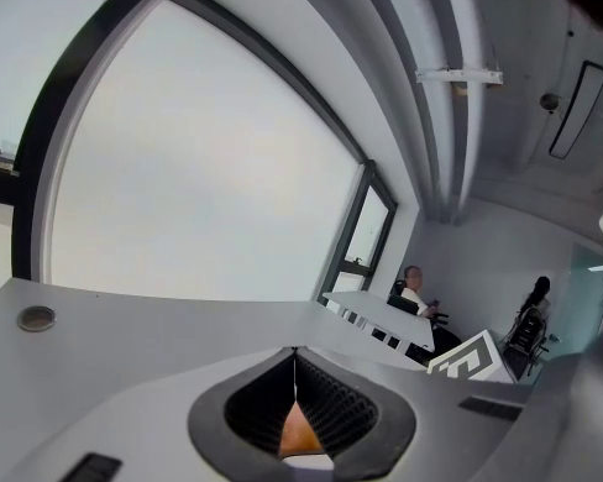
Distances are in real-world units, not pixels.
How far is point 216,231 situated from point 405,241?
6.321ft

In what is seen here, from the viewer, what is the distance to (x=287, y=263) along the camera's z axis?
115.8 cm

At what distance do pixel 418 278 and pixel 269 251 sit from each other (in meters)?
1.755

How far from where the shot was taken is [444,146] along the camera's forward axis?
3.613ft

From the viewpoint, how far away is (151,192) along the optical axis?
555mm

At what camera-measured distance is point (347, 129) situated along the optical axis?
111.4 cm

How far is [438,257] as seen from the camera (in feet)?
7.990

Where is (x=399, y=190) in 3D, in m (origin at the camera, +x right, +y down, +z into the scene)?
(0.964, -0.502, 1.712)

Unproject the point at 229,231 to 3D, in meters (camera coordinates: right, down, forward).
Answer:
(-0.331, -0.045, 0.822)

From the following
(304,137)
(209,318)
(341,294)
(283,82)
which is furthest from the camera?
(341,294)

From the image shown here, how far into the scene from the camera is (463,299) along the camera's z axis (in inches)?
83.41

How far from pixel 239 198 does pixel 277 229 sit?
0.944 ft

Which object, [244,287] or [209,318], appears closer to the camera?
[209,318]

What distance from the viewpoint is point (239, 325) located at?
39.6 cm

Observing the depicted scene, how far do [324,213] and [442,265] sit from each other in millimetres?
2281

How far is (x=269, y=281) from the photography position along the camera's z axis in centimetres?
108.7

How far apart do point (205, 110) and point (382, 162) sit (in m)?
1.249

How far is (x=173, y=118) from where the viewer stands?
1.746 ft

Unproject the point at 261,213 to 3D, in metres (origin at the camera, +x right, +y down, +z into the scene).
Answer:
(-0.201, -0.141, 0.922)

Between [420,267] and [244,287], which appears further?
[420,267]

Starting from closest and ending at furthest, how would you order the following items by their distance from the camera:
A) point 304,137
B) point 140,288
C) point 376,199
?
point 140,288, point 304,137, point 376,199

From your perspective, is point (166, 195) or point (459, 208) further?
point (459, 208)

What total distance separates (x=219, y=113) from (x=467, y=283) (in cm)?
327.2
